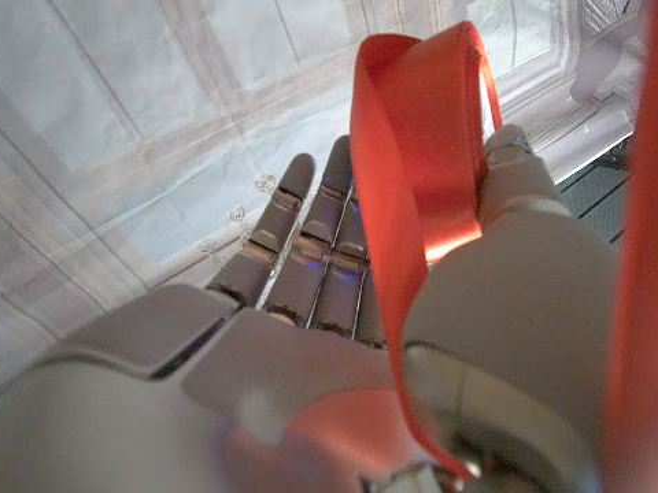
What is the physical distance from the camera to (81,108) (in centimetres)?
33.3

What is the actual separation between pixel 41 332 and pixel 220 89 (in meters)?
0.340

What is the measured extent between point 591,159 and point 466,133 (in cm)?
83.6

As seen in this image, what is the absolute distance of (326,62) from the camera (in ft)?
1.306

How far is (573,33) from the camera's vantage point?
1.718 ft

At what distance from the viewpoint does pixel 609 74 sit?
23.76 inches

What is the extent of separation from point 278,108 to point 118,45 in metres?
0.161

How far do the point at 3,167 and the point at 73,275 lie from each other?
11.8 centimetres

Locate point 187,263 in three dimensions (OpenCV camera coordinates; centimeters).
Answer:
(-18.8, 2.2, 43.0)

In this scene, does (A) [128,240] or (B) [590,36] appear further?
(B) [590,36]

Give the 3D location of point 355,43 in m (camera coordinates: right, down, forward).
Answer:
(0.037, -0.243, 0.401)

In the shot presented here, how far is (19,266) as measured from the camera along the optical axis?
14.33 inches

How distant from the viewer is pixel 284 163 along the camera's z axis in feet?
1.404

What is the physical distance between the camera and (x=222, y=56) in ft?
1.174

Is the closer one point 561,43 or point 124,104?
point 124,104

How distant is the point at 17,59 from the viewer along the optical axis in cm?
30.6

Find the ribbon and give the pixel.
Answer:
[428,151]

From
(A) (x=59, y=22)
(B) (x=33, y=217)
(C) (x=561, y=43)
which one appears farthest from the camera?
(C) (x=561, y=43)
